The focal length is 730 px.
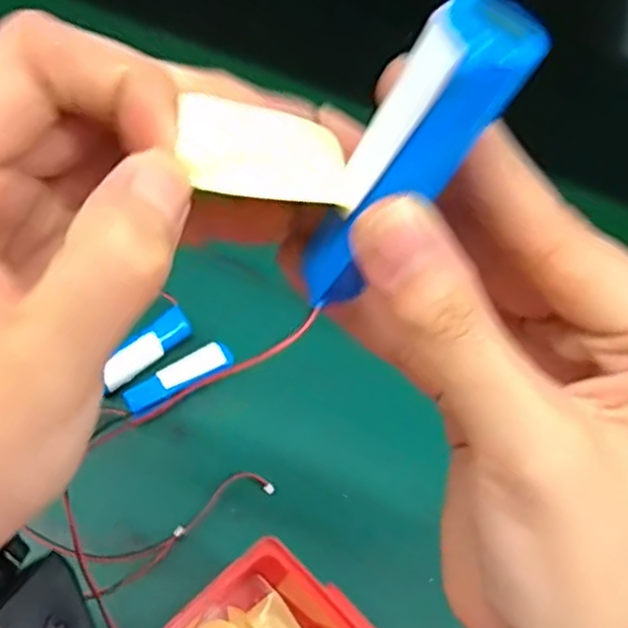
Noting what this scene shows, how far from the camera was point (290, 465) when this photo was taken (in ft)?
1.40

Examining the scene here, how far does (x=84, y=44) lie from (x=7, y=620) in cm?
16.0

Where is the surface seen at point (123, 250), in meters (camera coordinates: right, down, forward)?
(-0.035, -0.011, 0.131)

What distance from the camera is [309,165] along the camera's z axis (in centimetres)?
15.8

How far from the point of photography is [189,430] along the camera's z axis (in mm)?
423

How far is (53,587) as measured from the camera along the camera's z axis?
216mm

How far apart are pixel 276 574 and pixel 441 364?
260 millimetres

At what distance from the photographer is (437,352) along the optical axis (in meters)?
0.15

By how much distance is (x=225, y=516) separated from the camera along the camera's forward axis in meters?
0.40

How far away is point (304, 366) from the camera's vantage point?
447mm

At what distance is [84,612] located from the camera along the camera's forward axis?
0.22 metres

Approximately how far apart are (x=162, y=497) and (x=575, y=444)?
0.956 ft

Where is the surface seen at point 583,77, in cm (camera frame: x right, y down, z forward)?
(59.7, -52.4, 182.0)

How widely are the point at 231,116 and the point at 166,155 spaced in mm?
16

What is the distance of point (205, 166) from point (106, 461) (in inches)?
10.86

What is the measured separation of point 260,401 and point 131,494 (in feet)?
0.32

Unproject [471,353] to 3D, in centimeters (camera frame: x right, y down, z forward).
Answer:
(3.1, 0.9, 15.4)

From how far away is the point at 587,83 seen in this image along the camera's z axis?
5.977ft
